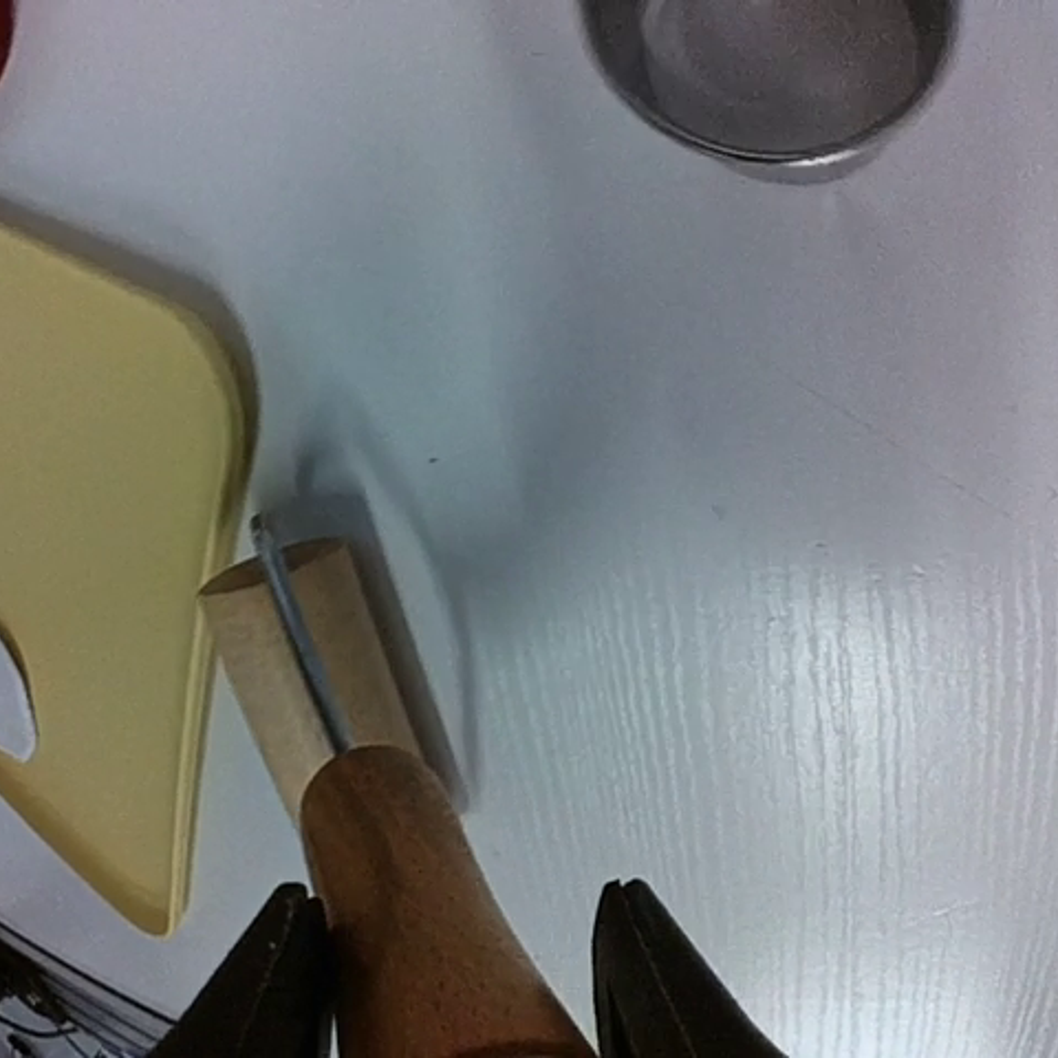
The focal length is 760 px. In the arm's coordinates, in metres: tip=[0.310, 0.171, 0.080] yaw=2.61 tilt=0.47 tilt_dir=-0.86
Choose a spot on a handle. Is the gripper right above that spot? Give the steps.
Handle: pixel (437, 979)
Where the gripper would land: (648, 647)
Error right in the image ≈ 0.004 m
Error up in the image ≈ 0.011 m (measured in the arm's xy plane; from this camera angle, the point appears below the landing spot)
Image right, in the arm's axes = (cos(yaw), sin(yaw)) = (cos(2.61), sin(2.61)) = (-0.862, 0.507)
Image up, in the arm's axes = (-sin(yaw), cos(yaw)) = (-0.507, -0.862)
Move = error right · image right + error up · image up = 0.004 · (-0.862, 0.507) + 0.011 · (-0.507, -0.862) = (-0.009, -0.007) m
Target = tip + move = (0.310, 0.171) + (-0.009, -0.007) = (0.301, 0.164) m
Distance to move = √((-0.009)² + (-0.007)²) = 0.011 m
Lined up (within 0.02 m)? 0.011 < 0.02, so yes
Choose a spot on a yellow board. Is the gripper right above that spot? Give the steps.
Yellow board: pixel (76, 441)
Where the gripper would land: (648, 647)
Error right in the image ≈ -0.196 m
Error up in the image ≈ 0.035 m
Image right, in the arm's axes = (cos(yaw), sin(yaw)) = (cos(2.61), sin(2.61)) = (-0.862, 0.507)
Image up, in the arm's axes = (-sin(yaw), cos(yaw)) = (-0.507, -0.862)
Move = error right · image right + error up · image up = -0.196 · (-0.862, 0.507) + 0.035 · (-0.507, -0.862) = (0.151, -0.130) m
Target = tip + move = (0.310, 0.171) + (0.151, -0.130) = (0.461, 0.041) m
Distance to move = √(0.151² + (-0.130)²) = 0.199 m
Lined up (within 0.02 m)? 0.199 ≥ 0.02, so no
